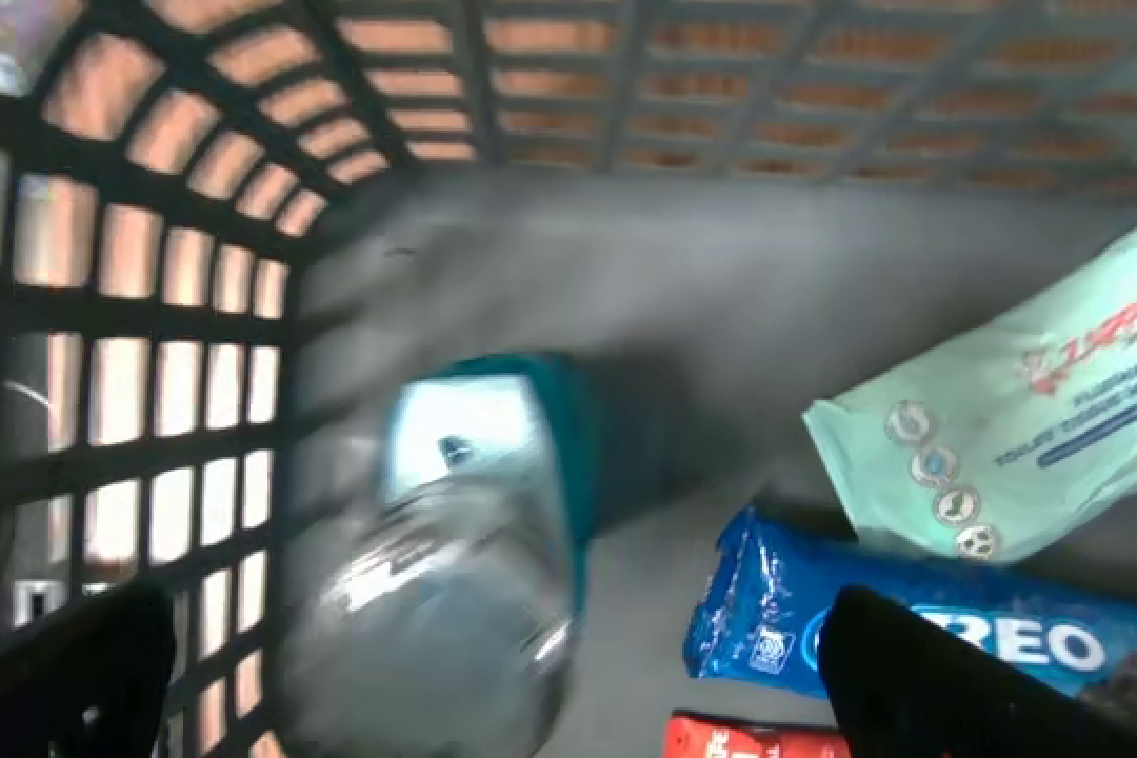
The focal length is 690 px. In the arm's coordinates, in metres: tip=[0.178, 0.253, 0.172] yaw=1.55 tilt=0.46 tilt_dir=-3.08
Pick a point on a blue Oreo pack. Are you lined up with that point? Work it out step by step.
Blue Oreo pack: at (803, 620)
Spot straight below the gripper: (484, 621)
Error right in the image ≈ 0.095 m
Error up in the image ≈ -0.041 m
Image right, in the arm's axes = (cos(yaw), sin(yaw)) = (cos(1.55), sin(1.55)) = (0.021, 1.000)
Image up, in the arm's axes = (-sin(yaw), cos(yaw)) = (-1.000, 0.021)
Move = error right * image right + error up * image up = 0.095 * (0.021, 1.000) + (-0.041) * (-1.000, 0.021) = (0.043, 0.094) m
New position = tip + move = (0.178, 0.253) + (0.043, 0.094) = (0.221, 0.347) m
Length of the move = sqrt(0.043^2 + 0.094^2) = 0.103 m
Lined up (within 0.02 m)? 0.103 >= 0.02, so no
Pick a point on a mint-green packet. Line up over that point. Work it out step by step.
Mint-green packet: at (992, 411)
Spot straight below the gripper: (484, 621)
Error right in the image ≈ 0.156 m
Error up in the image ≈ 0.024 m
Image right, in the arm's axes = (cos(yaw), sin(yaw)) = (cos(1.55), sin(1.55)) = (0.021, 1.000)
Image up, in the arm's axes = (-sin(yaw), cos(yaw)) = (-1.000, 0.021)
Move = error right * image right + error up * image up = 0.156 * (0.021, 1.000) + 0.024 * (-1.000, 0.021) = (-0.021, 0.157) m
New position = tip + move = (0.178, 0.253) + (-0.021, 0.157) = (0.157, 0.410) m
Length of the move = sqrt((-0.021)^2 + 0.157^2) = 0.158 m
Lined up before moving (within 0.02 m)? 0.158 >= 0.02, so no
